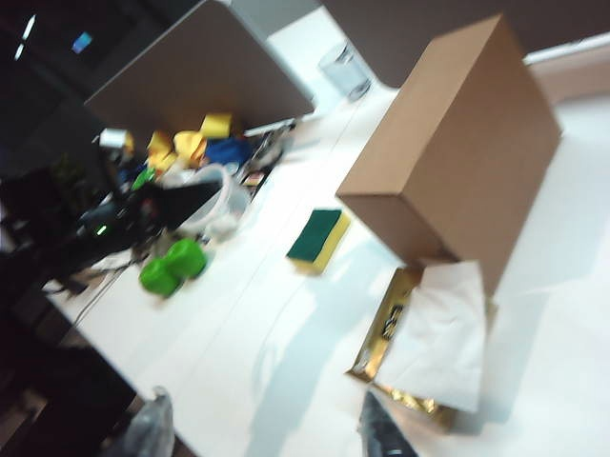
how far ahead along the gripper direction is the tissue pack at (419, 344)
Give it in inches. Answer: 8.7 in
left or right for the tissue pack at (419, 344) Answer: Right
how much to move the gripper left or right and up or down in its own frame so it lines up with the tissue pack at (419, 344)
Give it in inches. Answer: Right 4.1 in, then down 8.5 in
